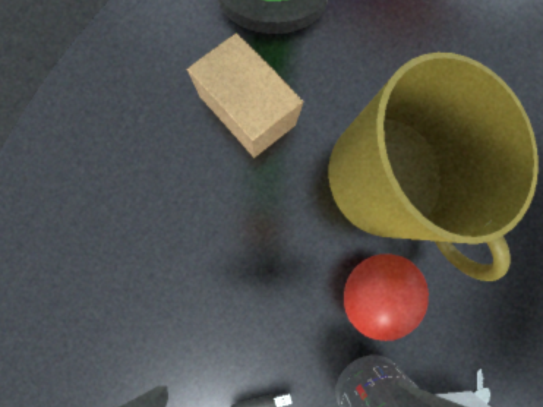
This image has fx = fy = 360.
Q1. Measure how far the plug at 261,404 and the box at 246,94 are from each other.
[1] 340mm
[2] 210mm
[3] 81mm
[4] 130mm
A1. 2

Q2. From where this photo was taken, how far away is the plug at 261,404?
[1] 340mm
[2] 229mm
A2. 2

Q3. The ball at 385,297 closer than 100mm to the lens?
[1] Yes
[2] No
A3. 2

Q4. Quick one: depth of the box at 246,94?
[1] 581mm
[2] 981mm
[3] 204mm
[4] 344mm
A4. 3

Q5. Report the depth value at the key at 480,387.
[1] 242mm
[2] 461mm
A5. 1

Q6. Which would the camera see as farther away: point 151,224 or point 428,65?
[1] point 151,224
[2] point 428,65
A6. 1

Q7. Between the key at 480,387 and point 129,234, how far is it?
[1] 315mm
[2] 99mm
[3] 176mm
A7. 1

